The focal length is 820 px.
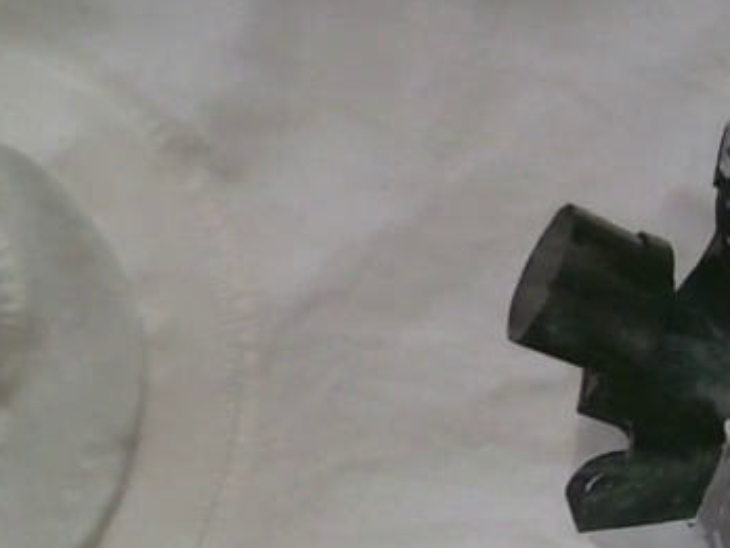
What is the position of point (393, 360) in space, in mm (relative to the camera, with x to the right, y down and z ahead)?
(7, 22, 210)

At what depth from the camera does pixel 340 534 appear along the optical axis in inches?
8.50

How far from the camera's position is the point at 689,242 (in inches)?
8.45

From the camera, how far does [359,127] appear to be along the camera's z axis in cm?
20.0

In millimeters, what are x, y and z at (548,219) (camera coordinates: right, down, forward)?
(47, -14, 209)

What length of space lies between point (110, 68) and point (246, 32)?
33mm

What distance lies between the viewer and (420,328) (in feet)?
0.687

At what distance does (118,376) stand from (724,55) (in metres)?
0.173

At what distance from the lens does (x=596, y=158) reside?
208mm

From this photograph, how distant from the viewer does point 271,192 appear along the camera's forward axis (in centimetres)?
20.0

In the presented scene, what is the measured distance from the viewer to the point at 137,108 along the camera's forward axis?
0.632 ft

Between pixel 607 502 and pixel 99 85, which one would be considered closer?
pixel 99 85

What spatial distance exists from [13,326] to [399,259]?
0.096 meters

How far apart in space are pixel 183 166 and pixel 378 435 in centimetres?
8.4

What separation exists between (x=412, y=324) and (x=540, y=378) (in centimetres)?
3.8

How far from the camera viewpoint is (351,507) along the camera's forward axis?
215 millimetres

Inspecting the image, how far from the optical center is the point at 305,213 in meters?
0.201

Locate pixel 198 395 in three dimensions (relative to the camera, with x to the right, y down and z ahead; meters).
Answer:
(-0.042, 0.031, 0.205)

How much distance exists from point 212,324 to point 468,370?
0.067 m

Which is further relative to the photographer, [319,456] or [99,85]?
[319,456]
